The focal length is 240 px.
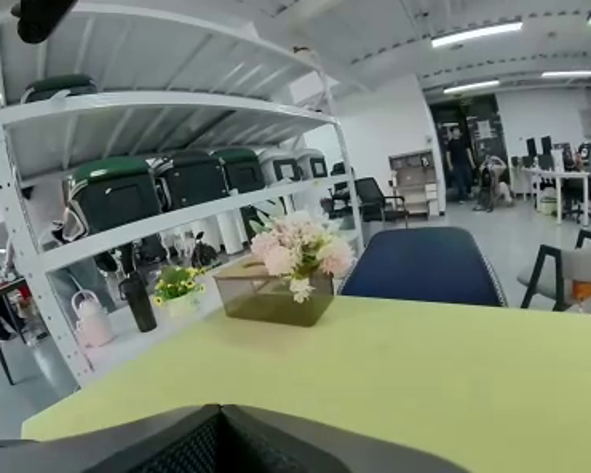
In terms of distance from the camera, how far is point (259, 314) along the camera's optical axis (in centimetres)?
44.4

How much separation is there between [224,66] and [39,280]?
155.8 centimetres

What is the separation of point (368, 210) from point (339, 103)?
10.302ft

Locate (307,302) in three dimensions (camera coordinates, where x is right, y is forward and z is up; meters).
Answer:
(0.022, 0.393, -0.106)

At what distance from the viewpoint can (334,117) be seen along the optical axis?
1.847 metres

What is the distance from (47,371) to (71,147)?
1958 mm

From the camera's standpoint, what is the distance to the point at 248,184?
1.202m

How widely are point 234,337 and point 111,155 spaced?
119.9cm

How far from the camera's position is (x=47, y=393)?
86.5cm

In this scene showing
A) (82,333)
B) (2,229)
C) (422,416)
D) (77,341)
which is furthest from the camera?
(2,229)

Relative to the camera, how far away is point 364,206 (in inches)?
142.34

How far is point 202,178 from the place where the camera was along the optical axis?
0.917 metres

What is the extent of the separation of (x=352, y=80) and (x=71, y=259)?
5083 millimetres

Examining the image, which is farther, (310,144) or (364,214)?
(310,144)

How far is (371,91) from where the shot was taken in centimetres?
508.1

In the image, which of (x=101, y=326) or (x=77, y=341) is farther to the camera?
(x=101, y=326)

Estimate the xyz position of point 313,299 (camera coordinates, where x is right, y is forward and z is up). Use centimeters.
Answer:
(3.3, 40.1, -10.3)

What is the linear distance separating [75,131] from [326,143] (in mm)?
5432

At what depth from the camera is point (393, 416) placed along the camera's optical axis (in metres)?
0.207

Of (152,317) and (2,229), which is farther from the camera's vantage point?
(2,229)

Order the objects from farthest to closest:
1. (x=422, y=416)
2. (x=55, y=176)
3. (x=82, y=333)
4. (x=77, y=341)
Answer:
1. (x=55, y=176)
2. (x=82, y=333)
3. (x=77, y=341)
4. (x=422, y=416)

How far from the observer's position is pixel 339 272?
0.382 metres

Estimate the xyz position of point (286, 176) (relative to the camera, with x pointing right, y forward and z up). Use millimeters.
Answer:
(-46, 1508, 362)
